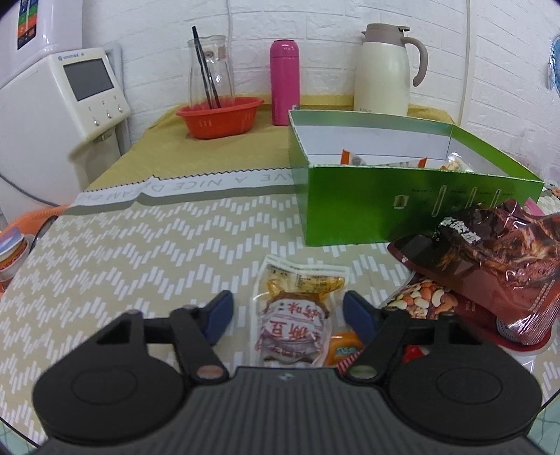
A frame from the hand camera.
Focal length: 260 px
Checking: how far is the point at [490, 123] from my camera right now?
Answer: 24.8 inches
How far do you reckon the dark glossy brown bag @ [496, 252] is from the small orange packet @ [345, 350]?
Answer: 4.4 inches
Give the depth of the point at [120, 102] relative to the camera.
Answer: 19.0 inches
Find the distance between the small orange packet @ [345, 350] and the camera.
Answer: 4.7 inches
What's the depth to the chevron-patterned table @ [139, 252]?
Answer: 8.0 inches
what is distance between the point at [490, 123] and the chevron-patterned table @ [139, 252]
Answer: 39.4 inches
